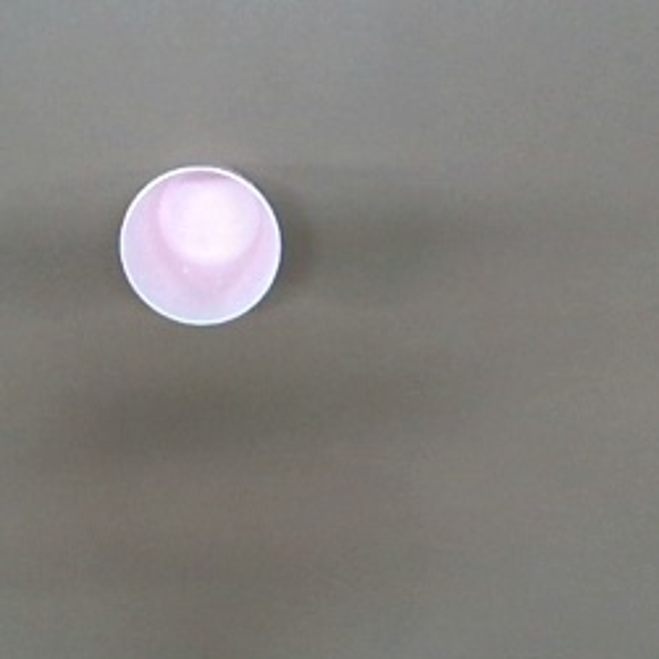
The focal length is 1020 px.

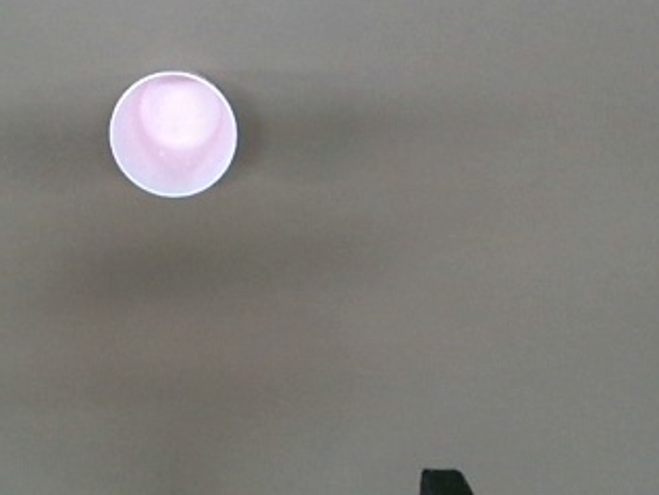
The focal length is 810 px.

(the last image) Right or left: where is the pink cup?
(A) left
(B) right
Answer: (A) left
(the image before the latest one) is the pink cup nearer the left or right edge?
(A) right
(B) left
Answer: (B) left
